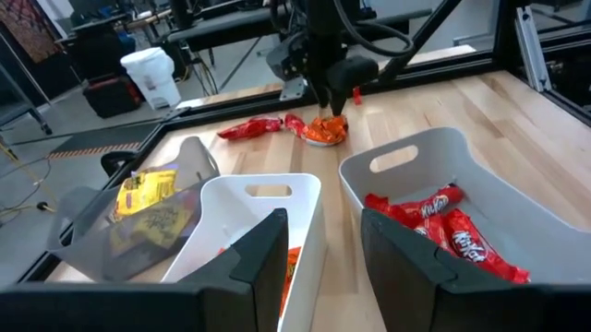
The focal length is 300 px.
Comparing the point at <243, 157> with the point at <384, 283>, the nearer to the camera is the point at <384, 283>.
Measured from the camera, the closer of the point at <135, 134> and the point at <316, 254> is the point at <316, 254>.
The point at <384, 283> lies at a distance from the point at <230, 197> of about twenty-eight centimetres.
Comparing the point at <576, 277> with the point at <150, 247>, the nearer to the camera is the point at <576, 277>.
